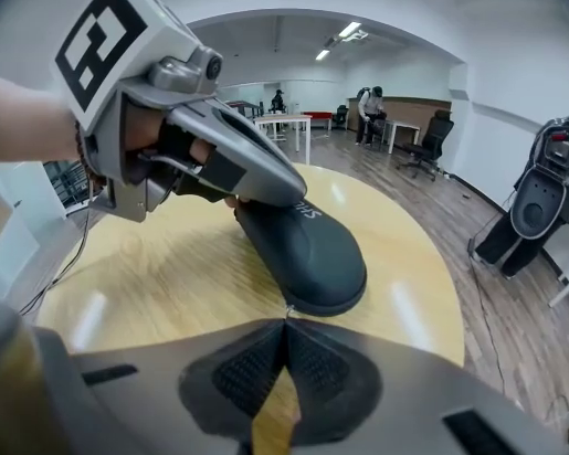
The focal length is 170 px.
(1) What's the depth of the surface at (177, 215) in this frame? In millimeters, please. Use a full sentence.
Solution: The z-distance from the camera to the surface at (177, 215) is 242 millimeters.
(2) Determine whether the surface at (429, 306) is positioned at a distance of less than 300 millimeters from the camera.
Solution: Yes.
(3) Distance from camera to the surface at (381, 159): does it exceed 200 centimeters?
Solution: Yes.
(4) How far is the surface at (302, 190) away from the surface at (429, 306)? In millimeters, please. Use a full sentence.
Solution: In the real scene, the surface at (302, 190) and the surface at (429, 306) are separated by 171 millimeters, point to point.
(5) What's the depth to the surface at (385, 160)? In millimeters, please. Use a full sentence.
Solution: In camera coordinates, the surface at (385, 160) has a depth of 2955 millimeters.
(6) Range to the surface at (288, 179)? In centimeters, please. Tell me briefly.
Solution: The depth of the surface at (288, 179) is 11 centimeters.
